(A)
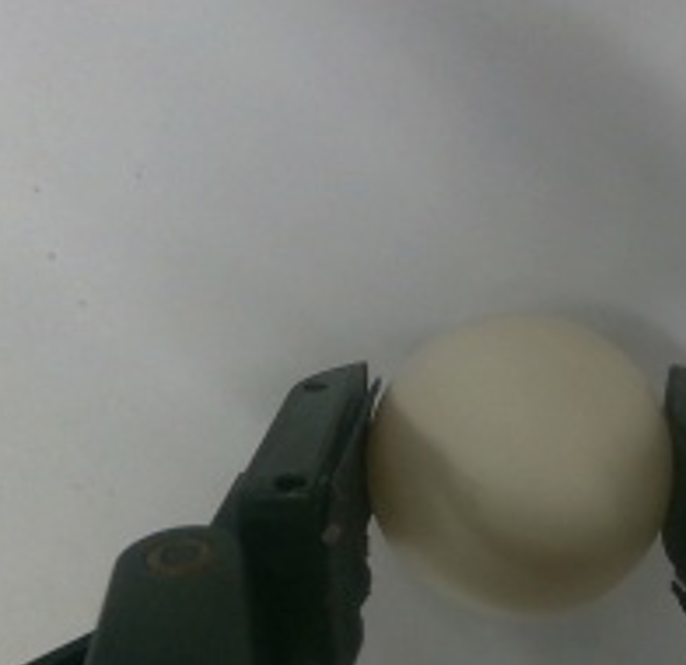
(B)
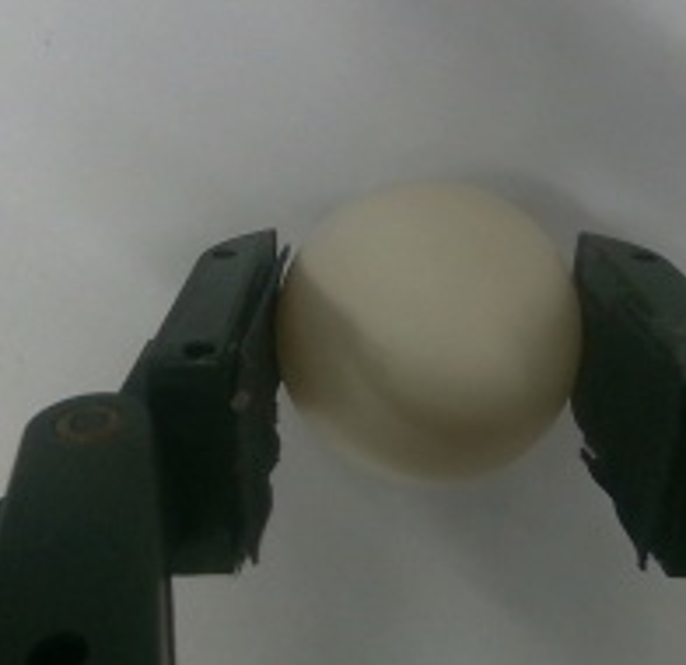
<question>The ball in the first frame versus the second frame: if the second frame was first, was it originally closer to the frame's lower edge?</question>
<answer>no</answer>
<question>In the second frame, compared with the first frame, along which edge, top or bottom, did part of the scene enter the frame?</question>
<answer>bottom</answer>
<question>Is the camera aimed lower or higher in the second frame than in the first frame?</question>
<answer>lower</answer>
